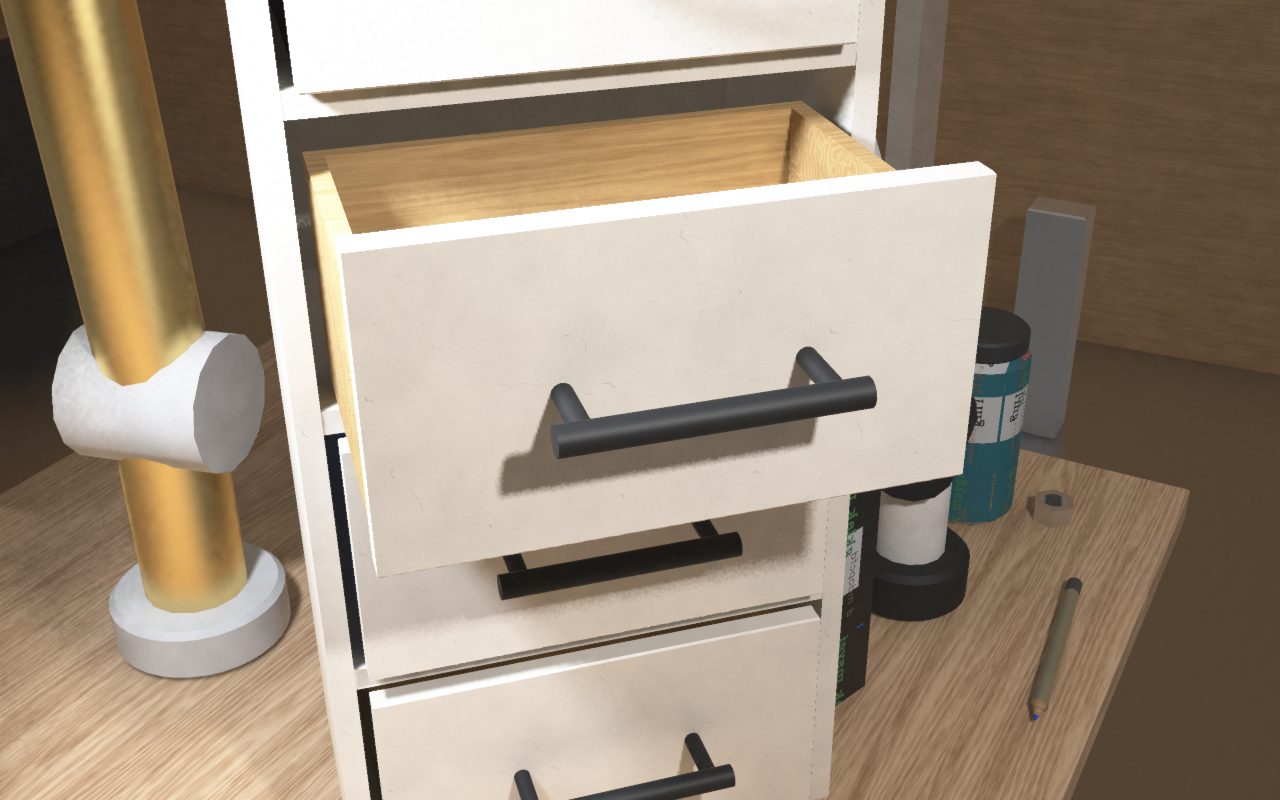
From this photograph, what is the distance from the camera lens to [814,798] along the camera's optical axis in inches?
31.05

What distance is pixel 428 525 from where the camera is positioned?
488 millimetres

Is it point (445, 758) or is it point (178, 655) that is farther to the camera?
point (178, 655)

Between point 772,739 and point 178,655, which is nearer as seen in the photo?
point 772,739

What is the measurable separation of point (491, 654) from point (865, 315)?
0.262 metres

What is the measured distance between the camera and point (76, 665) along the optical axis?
2.935ft

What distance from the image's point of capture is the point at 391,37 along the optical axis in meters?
0.524

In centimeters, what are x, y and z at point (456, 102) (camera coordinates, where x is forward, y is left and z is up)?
(55.5, 7.0, 11.3)

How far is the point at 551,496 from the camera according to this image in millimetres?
497

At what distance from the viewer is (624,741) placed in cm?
71.3

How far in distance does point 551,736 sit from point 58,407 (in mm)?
345

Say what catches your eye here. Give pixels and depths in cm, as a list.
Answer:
- pen (1056, 647): 88.7 cm

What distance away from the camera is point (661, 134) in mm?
616

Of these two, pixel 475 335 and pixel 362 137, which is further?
pixel 362 137

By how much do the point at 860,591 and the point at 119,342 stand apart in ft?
1.417

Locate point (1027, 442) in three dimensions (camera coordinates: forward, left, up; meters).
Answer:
(2.964, -0.786, -0.086)

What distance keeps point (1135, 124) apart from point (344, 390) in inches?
112.99

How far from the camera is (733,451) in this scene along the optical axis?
0.511 meters
